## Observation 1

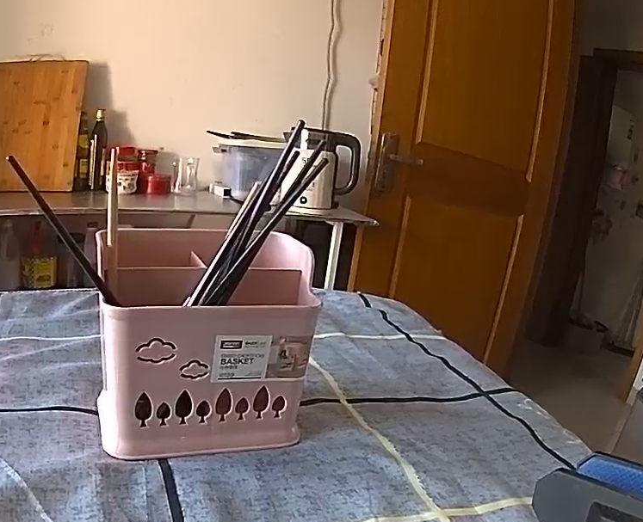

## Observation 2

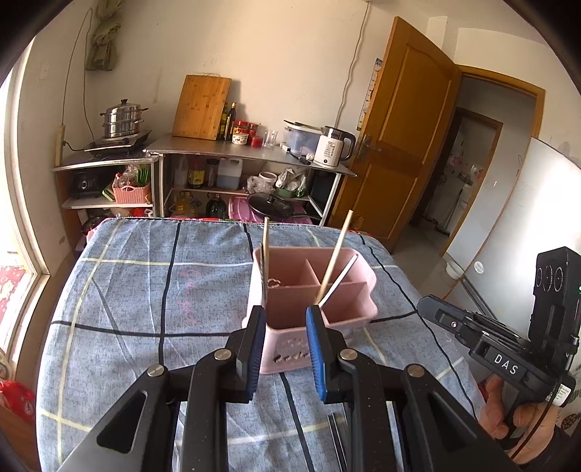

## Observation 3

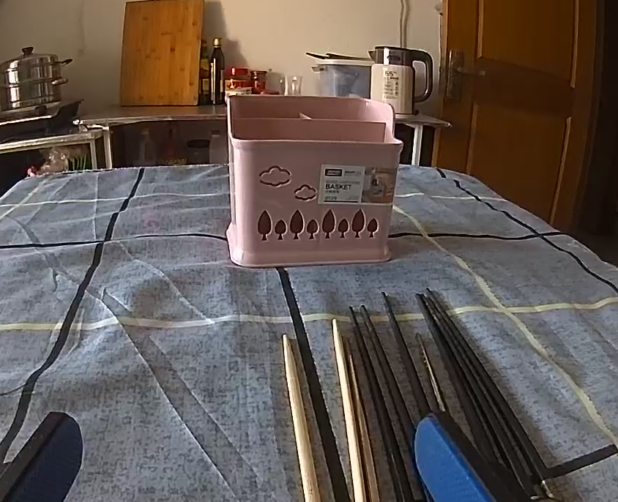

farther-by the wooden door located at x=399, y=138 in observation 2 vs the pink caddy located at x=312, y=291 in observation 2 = 1.011 metres
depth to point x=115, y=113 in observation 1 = 1.617 metres
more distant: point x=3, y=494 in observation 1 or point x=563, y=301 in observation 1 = Point x=563, y=301 in observation 1
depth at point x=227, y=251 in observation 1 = 0.335 metres
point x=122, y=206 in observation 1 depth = 1.325 metres
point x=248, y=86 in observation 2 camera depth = 1.162 metres
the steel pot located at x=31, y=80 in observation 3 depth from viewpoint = 1.234 metres
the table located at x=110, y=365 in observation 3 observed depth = 0.243 metres
